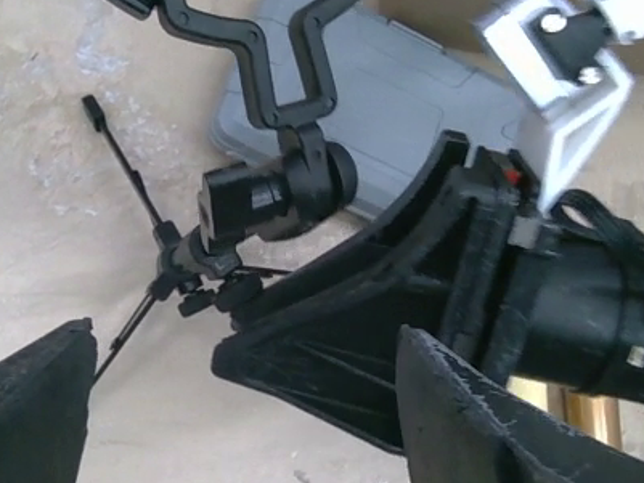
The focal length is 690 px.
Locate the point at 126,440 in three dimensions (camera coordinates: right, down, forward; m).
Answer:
(-0.116, 0.117, 0.402)

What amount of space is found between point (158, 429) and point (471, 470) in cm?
34.6

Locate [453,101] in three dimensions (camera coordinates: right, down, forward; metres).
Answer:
(0.083, -0.089, 0.444)

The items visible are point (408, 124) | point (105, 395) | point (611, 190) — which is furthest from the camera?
point (611, 190)

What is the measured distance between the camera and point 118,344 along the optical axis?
40.3 centimetres

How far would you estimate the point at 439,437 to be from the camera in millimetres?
112

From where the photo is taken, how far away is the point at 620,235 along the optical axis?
244 mm

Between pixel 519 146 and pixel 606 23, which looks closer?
pixel 606 23

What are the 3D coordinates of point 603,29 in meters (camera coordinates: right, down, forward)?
(0.081, -0.062, 0.203)

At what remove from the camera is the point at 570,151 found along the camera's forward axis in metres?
0.215

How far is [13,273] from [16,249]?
14mm

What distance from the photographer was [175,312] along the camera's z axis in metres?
0.419

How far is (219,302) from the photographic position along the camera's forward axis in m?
0.302

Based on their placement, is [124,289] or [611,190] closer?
[124,289]

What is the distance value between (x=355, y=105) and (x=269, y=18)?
74mm

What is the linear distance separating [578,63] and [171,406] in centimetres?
30.6

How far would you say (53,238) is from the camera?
15.74 inches

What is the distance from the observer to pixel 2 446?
9.5 cm

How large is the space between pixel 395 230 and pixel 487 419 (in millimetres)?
172

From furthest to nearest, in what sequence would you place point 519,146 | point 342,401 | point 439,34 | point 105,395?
1. point 439,34
2. point 105,395
3. point 342,401
4. point 519,146

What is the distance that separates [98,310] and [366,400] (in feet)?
0.707

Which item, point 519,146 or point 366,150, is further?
point 366,150

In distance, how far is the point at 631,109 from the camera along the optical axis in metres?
0.555
